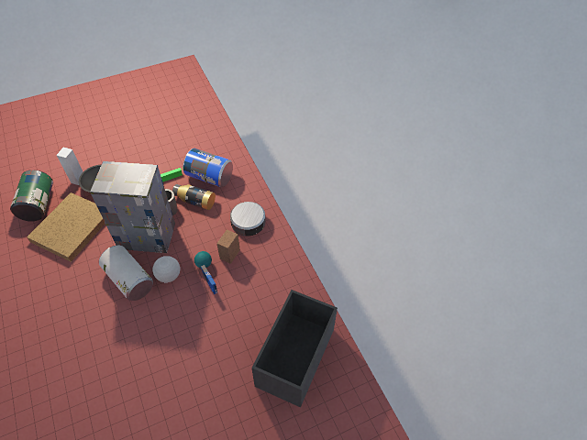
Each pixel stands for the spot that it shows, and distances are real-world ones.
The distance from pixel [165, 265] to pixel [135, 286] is 77 mm.
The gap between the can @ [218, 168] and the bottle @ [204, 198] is 27 mm.
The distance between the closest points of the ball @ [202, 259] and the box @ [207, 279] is 7 mm.
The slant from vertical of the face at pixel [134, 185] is 90 degrees.
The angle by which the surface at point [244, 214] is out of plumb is 90 degrees.
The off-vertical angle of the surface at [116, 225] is 0 degrees.
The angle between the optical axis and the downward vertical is 37 degrees.
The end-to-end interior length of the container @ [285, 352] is 168 mm.
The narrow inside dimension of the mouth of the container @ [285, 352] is 90 mm.
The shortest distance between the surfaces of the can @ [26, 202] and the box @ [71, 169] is 35 mm.
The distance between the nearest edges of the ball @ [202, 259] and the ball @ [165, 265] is 34 mm.
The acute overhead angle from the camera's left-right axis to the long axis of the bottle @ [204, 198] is 21 degrees.
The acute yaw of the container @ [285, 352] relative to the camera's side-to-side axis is 66 degrees.
